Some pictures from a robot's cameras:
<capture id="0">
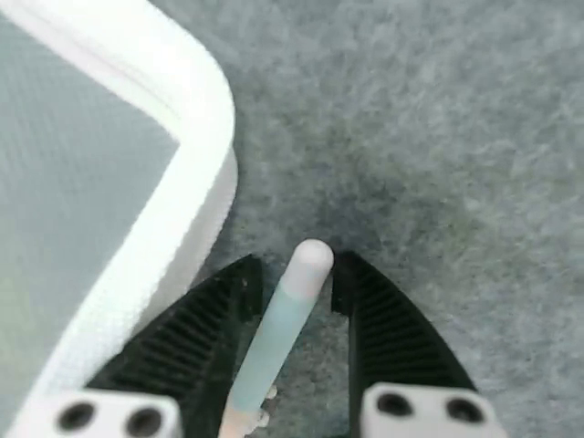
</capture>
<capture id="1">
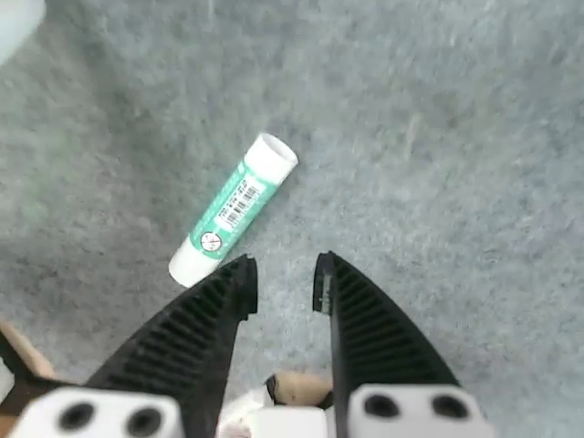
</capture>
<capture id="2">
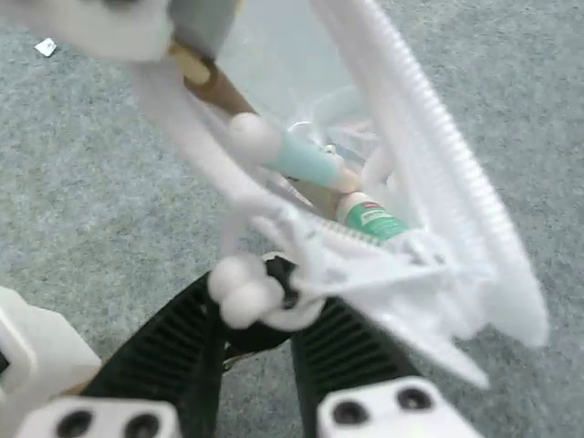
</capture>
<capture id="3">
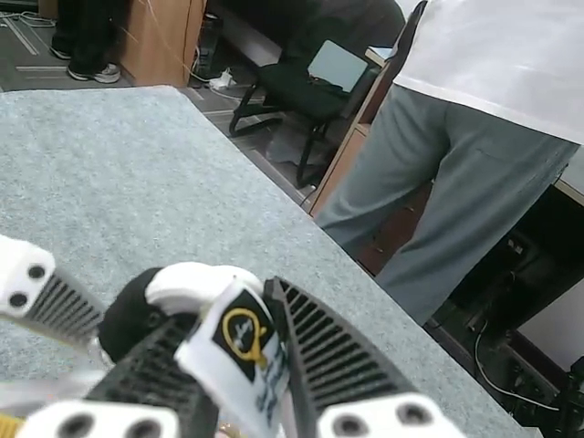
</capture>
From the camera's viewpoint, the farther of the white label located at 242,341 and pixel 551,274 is pixel 551,274.
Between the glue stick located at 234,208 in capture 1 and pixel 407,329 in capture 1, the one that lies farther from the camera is the glue stick located at 234,208 in capture 1.
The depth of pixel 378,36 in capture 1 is 16cm.
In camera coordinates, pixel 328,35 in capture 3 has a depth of 184cm.
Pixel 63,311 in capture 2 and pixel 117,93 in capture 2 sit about 16cm from each other.
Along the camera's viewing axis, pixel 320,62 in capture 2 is 32cm out.
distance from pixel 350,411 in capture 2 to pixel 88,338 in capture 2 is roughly 21cm
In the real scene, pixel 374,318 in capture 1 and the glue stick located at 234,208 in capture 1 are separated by 9cm, point to point.
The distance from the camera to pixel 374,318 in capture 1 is 10cm.
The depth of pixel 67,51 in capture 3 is 196cm.
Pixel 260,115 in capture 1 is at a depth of 17cm.
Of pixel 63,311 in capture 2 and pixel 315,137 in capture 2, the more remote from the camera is pixel 315,137 in capture 2.
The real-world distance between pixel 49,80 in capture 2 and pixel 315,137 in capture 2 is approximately 20cm.
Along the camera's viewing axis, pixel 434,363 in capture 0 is 9cm out.
